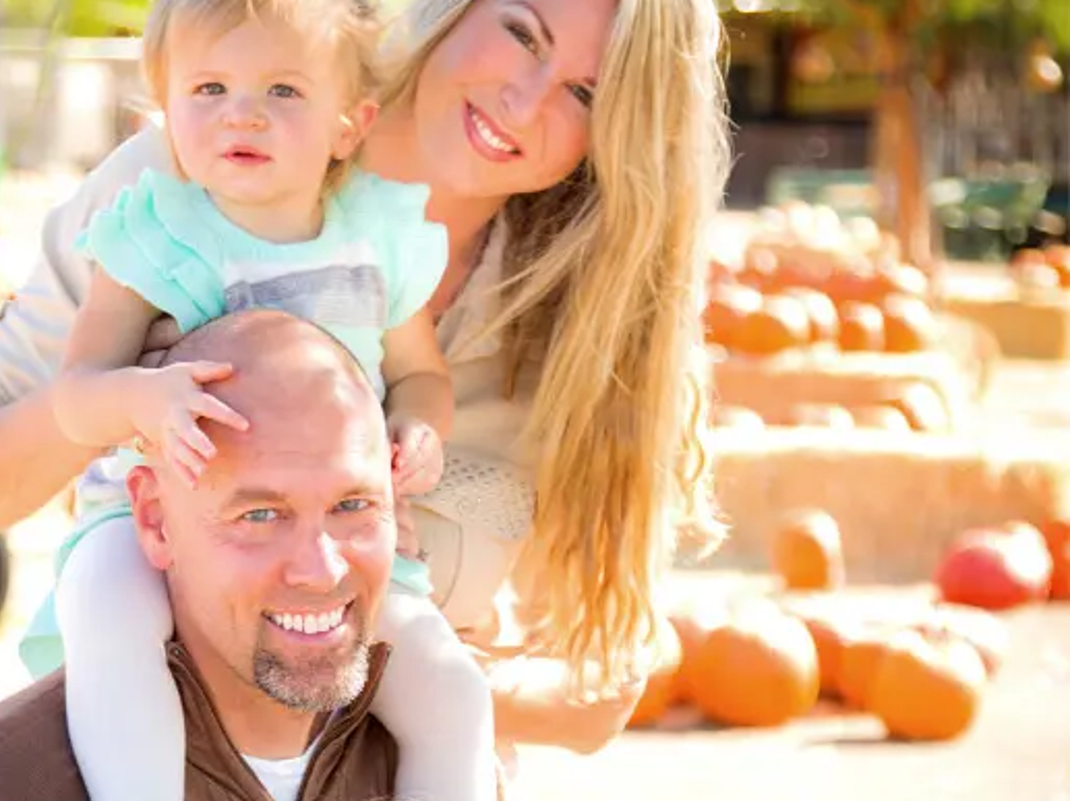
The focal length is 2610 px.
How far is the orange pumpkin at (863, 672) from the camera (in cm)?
932.0
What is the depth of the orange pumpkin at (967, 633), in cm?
977.3
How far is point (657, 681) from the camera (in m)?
8.98
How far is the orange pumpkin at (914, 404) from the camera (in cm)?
1435.2
